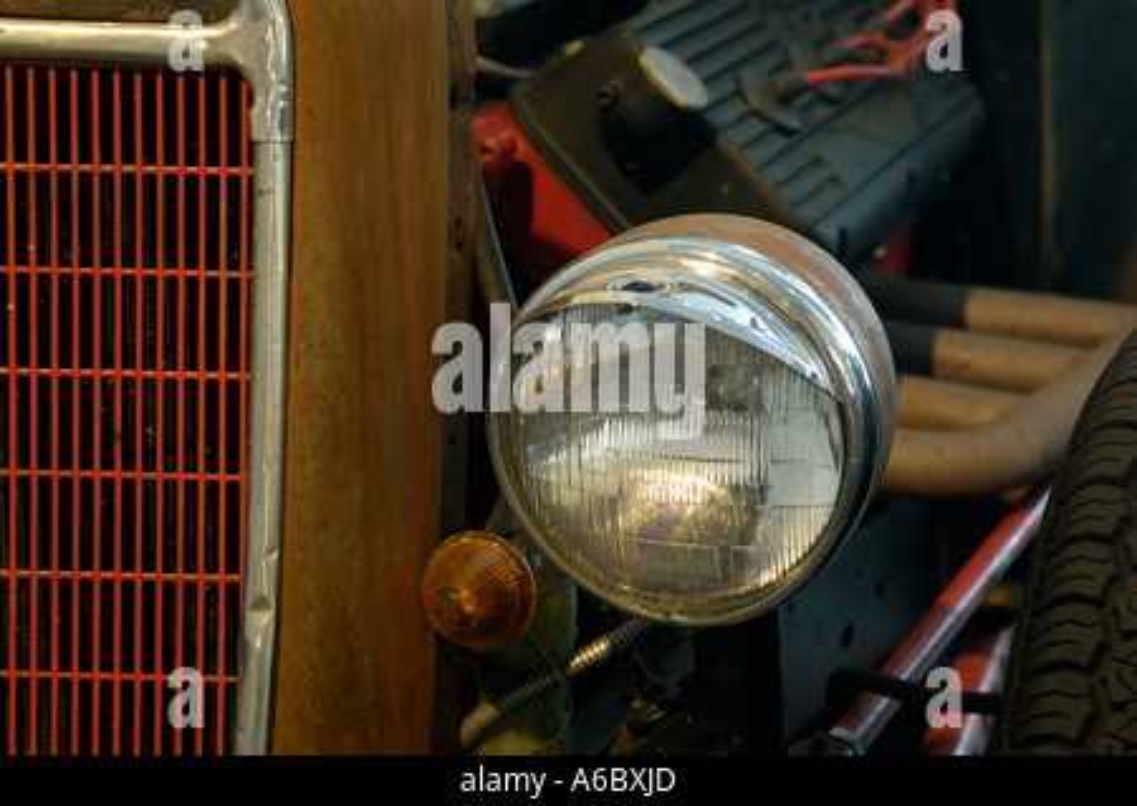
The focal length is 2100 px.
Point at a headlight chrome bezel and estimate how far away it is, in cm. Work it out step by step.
Pixel: (761, 317)
Edge pixels: (665, 221), (832, 554)
Size in the image = sqrt((832 - 665)**2 + (554 - 221)**2) = 373 px
Physical size ~ 17.1 cm
Distance from the camera = focal length * physical size / size in the image = 2100 * 17.1 / 373 = 96.3 cm
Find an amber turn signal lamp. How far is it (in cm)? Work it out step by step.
Pixel: (478, 592)
Edge pixels: (448, 539), (511, 643)
Size in the image = sqrt((511 - 448)**2 + (643 - 539)**2) = 122 px
Physical size ~ 6.0 cm
Distance from the camera = focal length * physical size / size in the image = 2100 * 6.0 / 122 = 103.3 cm
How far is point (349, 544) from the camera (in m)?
1.036
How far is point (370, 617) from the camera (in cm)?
104.6
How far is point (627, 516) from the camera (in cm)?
97.9
